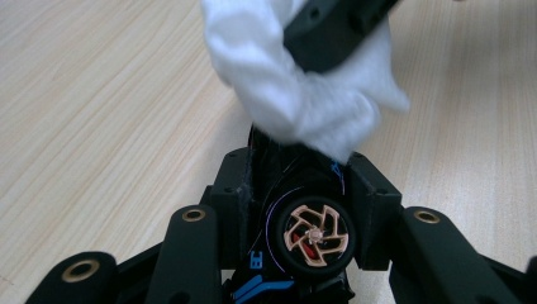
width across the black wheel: 22 mm
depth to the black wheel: 71 mm
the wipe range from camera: 81 mm
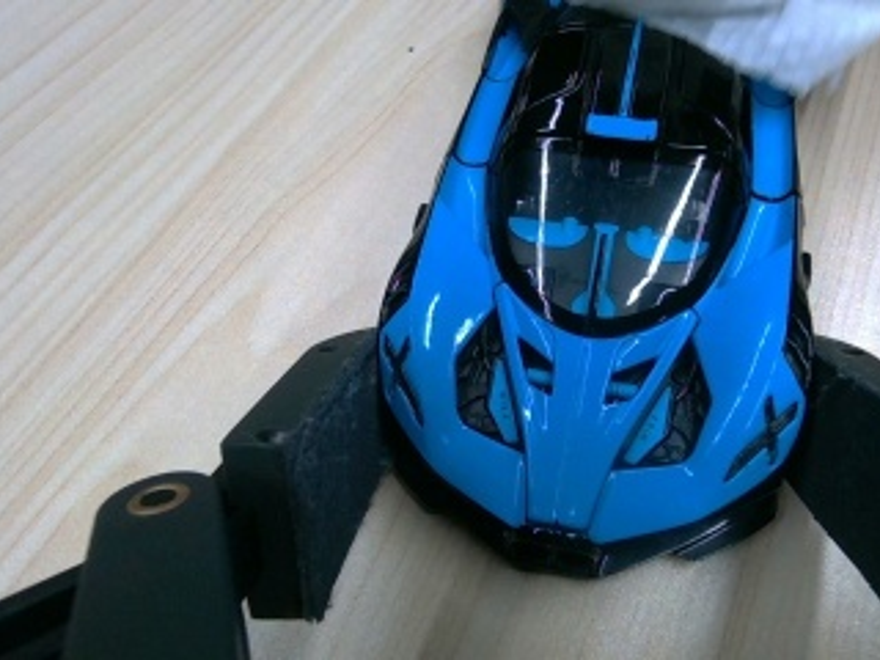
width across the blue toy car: 60 mm
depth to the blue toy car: 83 mm
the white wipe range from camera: 98 mm
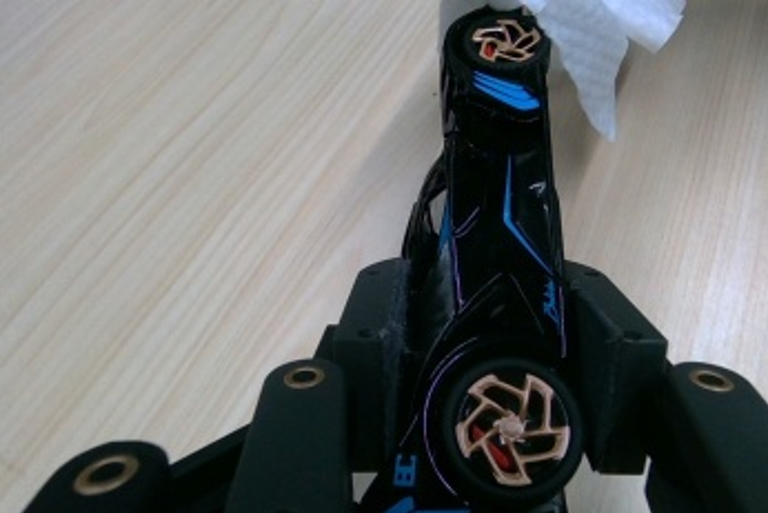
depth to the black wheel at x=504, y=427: 69 mm
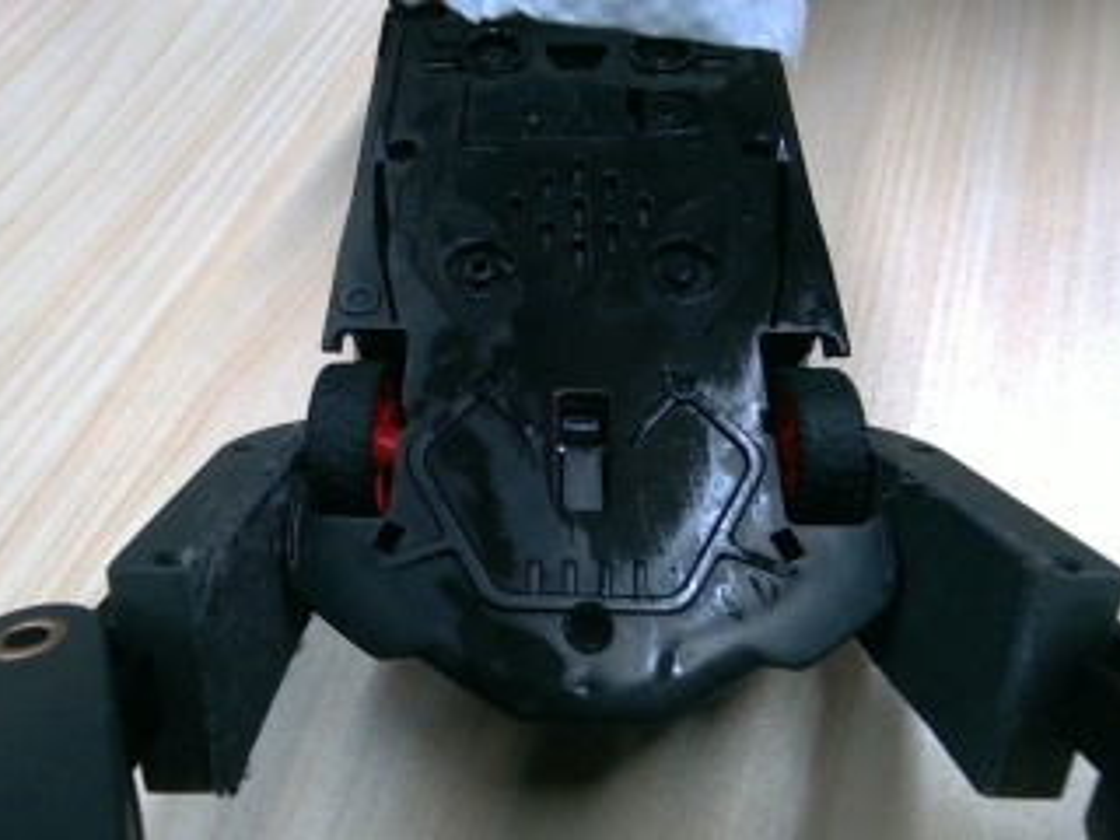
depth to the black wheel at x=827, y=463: 79 mm
